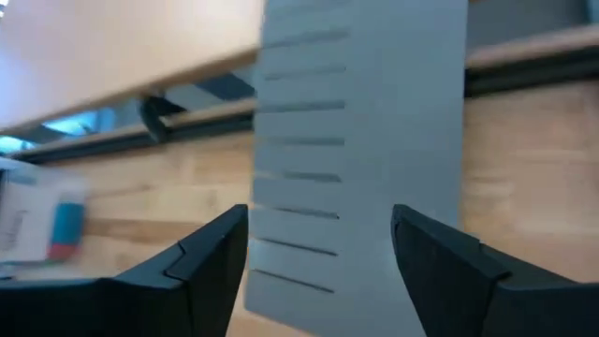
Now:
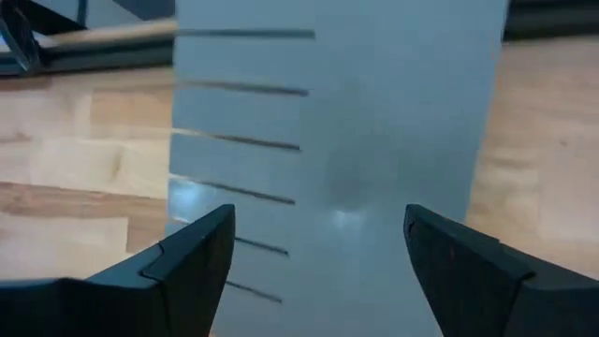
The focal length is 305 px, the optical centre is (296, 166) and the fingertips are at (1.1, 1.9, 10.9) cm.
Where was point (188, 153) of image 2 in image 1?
[266, 188]
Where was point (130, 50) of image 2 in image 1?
[222, 122]
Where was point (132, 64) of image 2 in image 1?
[223, 131]
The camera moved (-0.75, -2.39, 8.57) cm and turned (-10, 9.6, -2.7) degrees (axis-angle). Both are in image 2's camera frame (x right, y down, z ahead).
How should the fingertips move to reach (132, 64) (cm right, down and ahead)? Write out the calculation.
Match in image 1: (223, 131)
Lens distortion: small, but the shift is too small to rely on once the turn is undone
Depth by eye ≈ 24.9 cm
Right of the camera ≈ -13.6 cm
Down from the camera ≈ -8.5 cm
From the fingertips = (right, down, depth) - fingertips = (-13.6, -8.5, 24.9) - (1.1, 1.9, 10.9) = (-14.7, -10.4, 14.0) cm
Would the fingertips close on that exact spot? no
